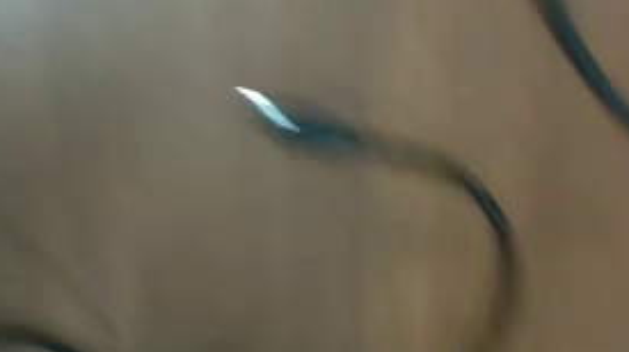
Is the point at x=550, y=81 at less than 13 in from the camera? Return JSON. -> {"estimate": true}
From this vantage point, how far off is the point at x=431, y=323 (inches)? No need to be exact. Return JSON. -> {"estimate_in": 9}
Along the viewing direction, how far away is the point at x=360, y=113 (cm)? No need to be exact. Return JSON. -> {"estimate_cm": 21}
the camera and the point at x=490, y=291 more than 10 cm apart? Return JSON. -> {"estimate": true}
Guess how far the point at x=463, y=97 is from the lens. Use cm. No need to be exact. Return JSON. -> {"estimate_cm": 22}
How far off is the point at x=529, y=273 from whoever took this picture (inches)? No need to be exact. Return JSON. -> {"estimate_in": 9}
